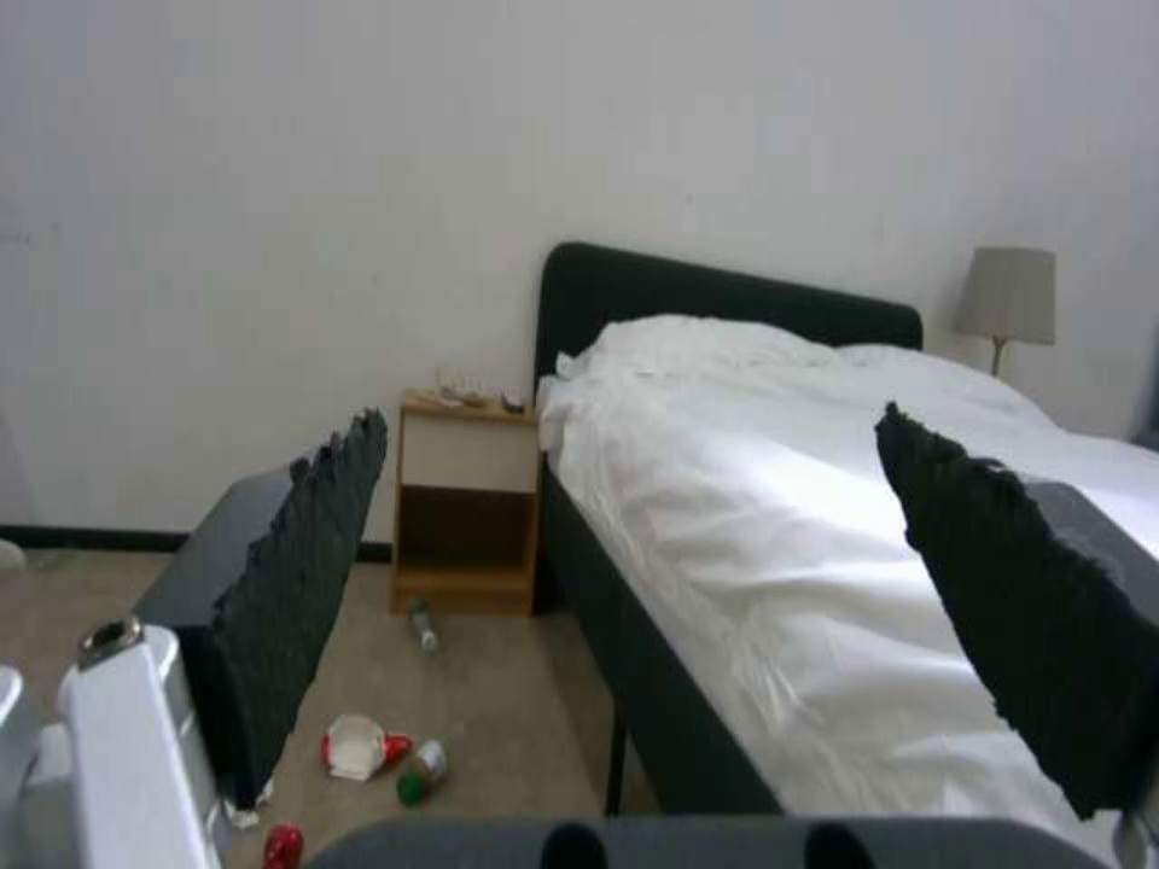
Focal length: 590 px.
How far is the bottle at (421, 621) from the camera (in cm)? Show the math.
Actual size ≈ 15.5 cm
Opposite edges: (415, 599), (430, 655)
Size in the image = √((430 - 415)² + (655 - 599)²) = 58 px
Distance from the camera = focal length · actual size / size in the image = 590 · 15.5 / 58 = 157.7 cm
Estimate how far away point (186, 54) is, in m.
1.58
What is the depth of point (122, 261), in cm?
163.1
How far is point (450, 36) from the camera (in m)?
1.72
